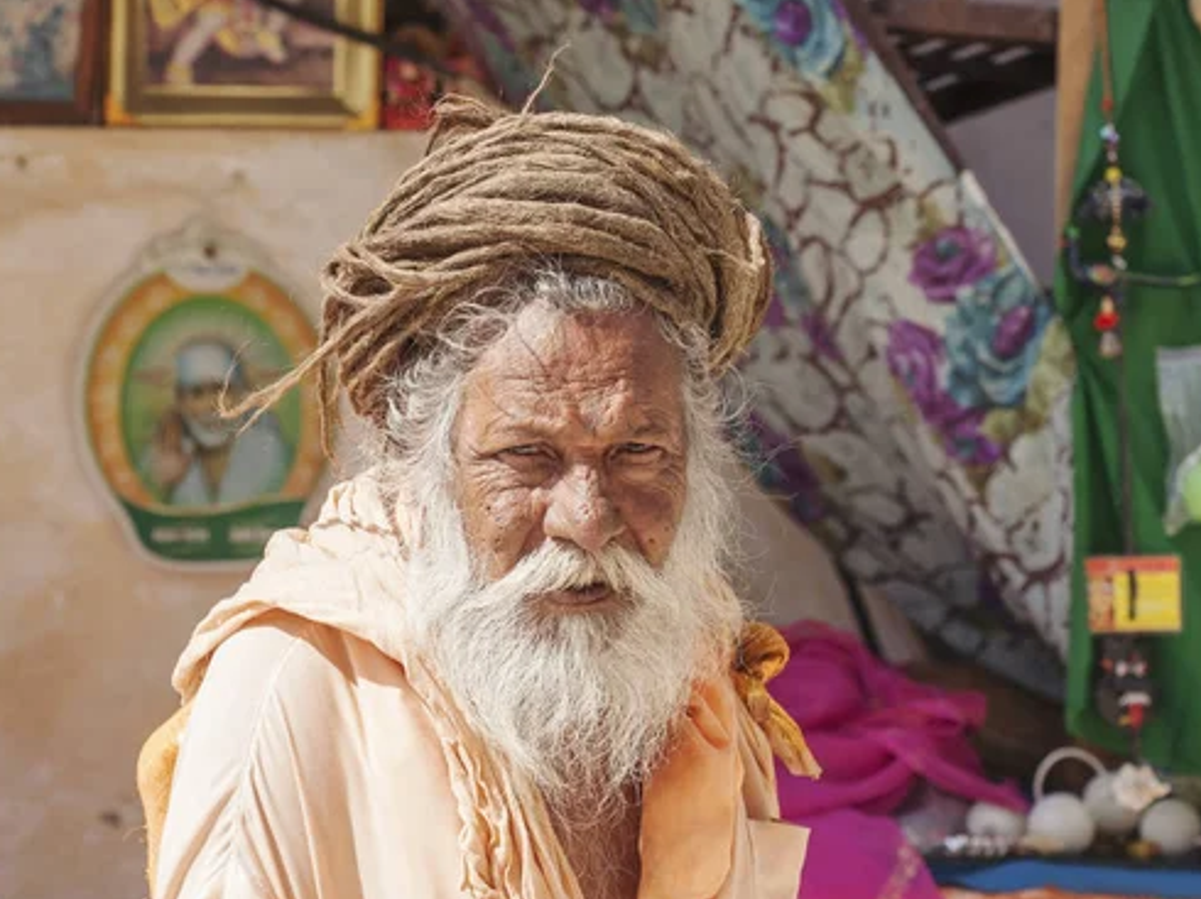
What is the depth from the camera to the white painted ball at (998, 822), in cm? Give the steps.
Edges: (965, 818), (1024, 828)
Physical size parallel to the image plane ~ 12.7 cm
Apparent size = sqrt((1024 - 965)**2 + (828 - 818)**2) = 60 px
Focal length ~ 1910 px
Depth = focal length * physical size / apparent size = 1910 * 12.7 / 60 = 404.3 cm
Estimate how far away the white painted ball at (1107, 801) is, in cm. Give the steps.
Edges: (1092, 777), (1127, 833)
Physical size parallel to the image plane ~ 14.0 cm
Apparent size = sqrt((1127 - 1092)**2 + (833 - 777)**2) = 66 px
Depth = focal length * physical size / apparent size = 1910 * 14.0 / 66 = 405.2 cm
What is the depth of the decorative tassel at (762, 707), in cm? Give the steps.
Edges: (750, 621), (790, 773)
Physical size parallel to the image plane ~ 19.9 cm
Apparent size = sqrt((790 - 750)**2 + (773 - 621)**2) = 157 px
Depth = focal length * physical size / apparent size = 1910 * 19.9 / 157 = 242.1 cm
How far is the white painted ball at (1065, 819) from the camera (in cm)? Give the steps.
Edges: (1025, 826), (1095, 826)
Physical size parallel to the image plane ~ 14.6 cm
Apparent size = 1095 - 1025 = 70 px
Depth = focal length * physical size / apparent size = 1910 * 14.6 / 70 = 398.4 cm
